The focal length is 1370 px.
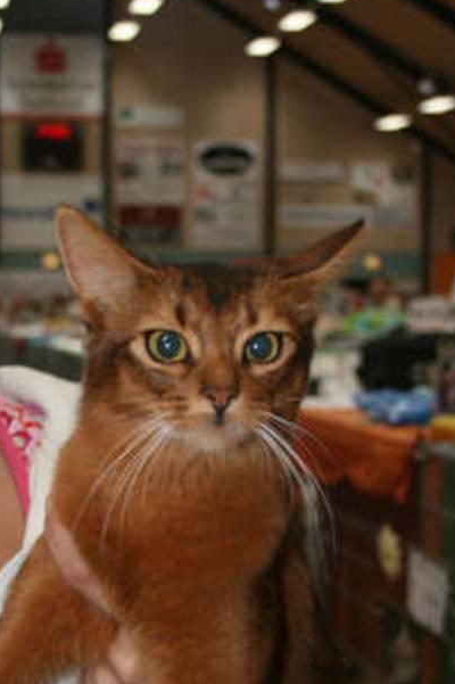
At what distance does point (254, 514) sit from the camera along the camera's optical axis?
1.20 m

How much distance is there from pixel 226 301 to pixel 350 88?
217 inches

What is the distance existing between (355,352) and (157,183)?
4.54 meters

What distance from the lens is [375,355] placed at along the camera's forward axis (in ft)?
14.6

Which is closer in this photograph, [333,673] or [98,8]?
[333,673]

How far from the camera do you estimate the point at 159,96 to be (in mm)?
9289

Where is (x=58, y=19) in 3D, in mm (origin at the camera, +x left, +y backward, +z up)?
(726, -5963, 1379)

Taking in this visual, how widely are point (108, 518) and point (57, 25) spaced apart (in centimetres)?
520

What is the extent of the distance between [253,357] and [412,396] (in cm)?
242

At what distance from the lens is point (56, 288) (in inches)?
298

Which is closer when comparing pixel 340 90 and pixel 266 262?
pixel 266 262

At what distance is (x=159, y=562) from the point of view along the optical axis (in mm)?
1182

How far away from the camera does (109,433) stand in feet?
4.10

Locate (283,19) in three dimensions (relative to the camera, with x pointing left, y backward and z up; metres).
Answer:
(-0.20, -5.07, 1.17)

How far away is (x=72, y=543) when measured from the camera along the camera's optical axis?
1215 mm

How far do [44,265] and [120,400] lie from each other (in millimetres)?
7148

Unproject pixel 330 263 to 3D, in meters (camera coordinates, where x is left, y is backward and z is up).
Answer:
(-0.10, -1.27, 0.07)

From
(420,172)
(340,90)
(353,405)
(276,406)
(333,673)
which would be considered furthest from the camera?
(420,172)

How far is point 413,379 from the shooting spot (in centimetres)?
437

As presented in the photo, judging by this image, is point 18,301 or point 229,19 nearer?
point 229,19

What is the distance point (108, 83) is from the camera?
8816 mm

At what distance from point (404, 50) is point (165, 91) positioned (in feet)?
8.37

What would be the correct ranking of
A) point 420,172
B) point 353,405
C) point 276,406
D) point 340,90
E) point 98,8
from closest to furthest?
point 276,406 < point 353,405 < point 98,8 < point 340,90 < point 420,172
